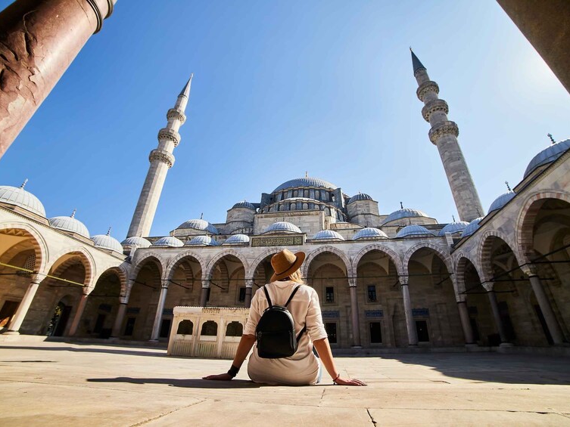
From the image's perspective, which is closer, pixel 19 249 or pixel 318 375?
pixel 318 375

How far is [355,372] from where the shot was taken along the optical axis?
5019 millimetres

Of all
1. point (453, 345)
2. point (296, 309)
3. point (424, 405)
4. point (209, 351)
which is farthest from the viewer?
point (453, 345)

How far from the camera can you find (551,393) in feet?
6.59

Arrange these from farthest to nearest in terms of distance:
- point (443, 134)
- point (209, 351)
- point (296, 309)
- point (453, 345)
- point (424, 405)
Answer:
point (443, 134) → point (453, 345) → point (209, 351) → point (296, 309) → point (424, 405)

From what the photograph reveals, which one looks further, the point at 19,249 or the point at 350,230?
the point at 350,230

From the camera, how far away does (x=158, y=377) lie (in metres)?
3.00

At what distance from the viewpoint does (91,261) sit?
14.8 metres

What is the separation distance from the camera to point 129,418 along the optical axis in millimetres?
1044

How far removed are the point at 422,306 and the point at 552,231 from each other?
7238 mm

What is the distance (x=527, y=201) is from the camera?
8543 millimetres

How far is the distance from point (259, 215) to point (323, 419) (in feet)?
71.6

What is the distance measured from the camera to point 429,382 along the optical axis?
325 cm

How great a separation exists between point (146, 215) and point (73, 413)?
22454 mm

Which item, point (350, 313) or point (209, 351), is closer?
point (209, 351)

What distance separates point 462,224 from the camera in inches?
639

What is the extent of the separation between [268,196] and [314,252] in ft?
51.6

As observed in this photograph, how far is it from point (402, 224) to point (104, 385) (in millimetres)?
22282

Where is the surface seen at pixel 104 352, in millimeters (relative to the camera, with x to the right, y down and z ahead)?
(-5440, 4222, 8476)

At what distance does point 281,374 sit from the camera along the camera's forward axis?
2.11m

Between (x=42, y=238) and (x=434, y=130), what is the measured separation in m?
24.5

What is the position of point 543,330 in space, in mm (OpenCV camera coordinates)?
(12003, 5453, 12281)

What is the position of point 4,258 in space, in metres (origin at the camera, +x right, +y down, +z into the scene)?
(-14.35, 2.30, 14.55)
